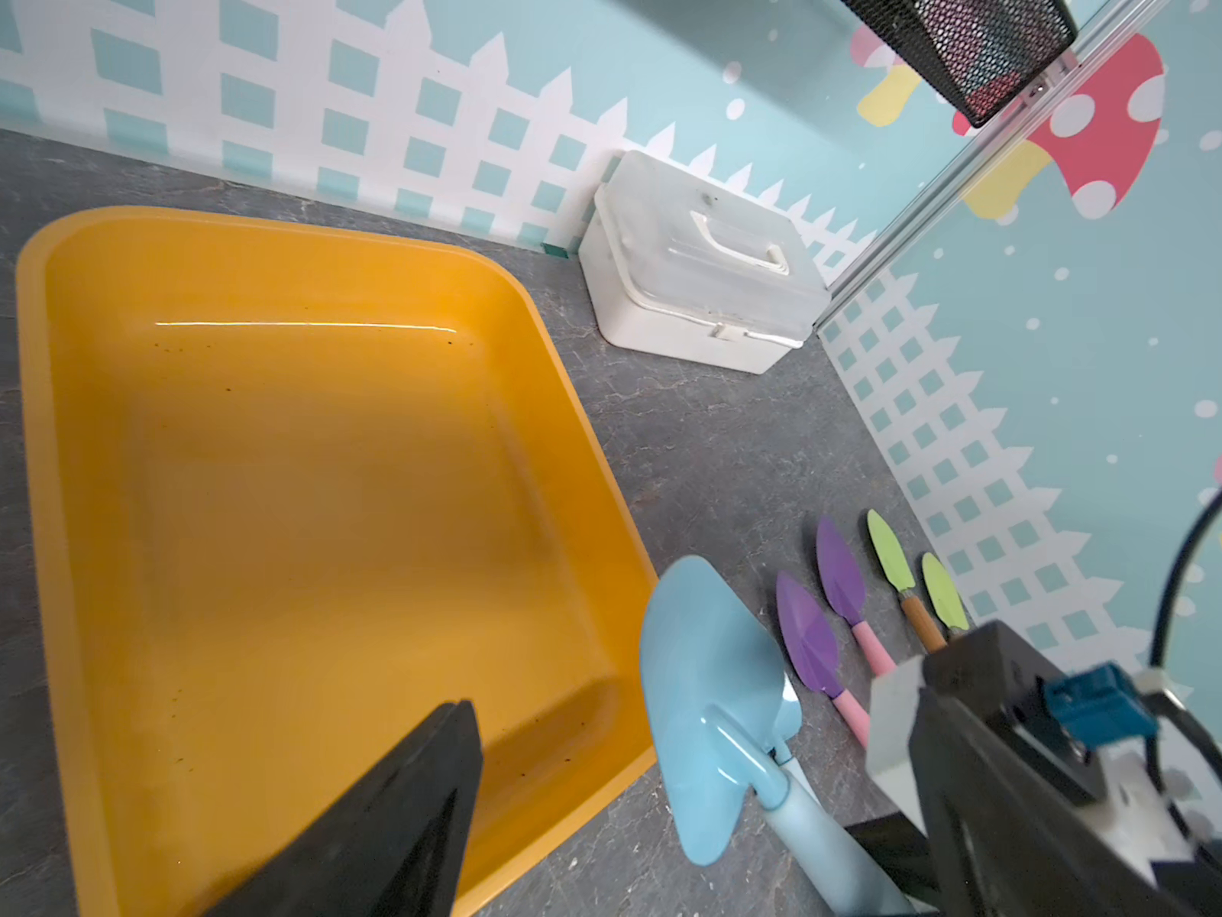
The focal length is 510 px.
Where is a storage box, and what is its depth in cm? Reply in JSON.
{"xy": [703, 278], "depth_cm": 49.9}
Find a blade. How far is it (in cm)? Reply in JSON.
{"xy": [841, 575], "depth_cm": 56.3}
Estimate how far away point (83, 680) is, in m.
0.191
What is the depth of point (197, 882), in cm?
21.0
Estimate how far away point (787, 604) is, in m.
0.478
